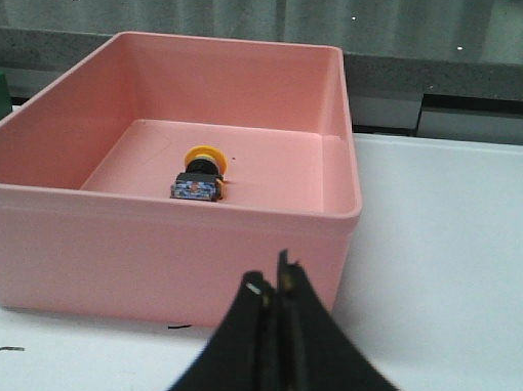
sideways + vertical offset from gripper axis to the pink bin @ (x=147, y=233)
left: 0.072m, then down: 0.065m
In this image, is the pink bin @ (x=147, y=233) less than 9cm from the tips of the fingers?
no
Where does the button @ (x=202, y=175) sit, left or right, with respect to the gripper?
left
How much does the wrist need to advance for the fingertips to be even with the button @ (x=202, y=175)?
roughly 0.303m
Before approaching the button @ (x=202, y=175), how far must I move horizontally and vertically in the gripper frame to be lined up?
left: 0.059m, then down: 0.084m
